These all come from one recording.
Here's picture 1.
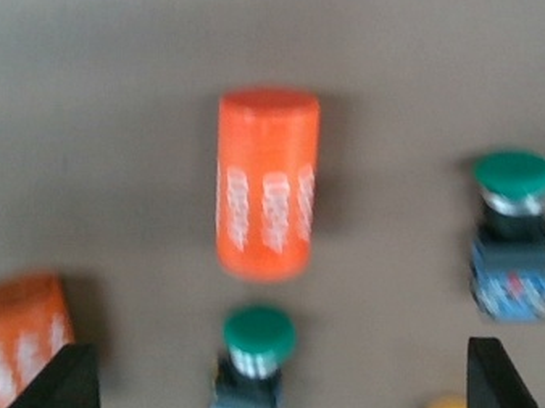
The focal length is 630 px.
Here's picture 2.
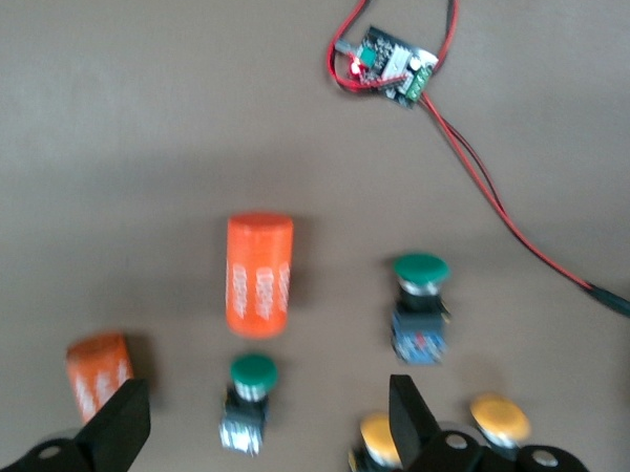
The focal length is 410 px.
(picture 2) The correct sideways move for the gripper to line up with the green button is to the right.
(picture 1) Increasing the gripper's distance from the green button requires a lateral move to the left.
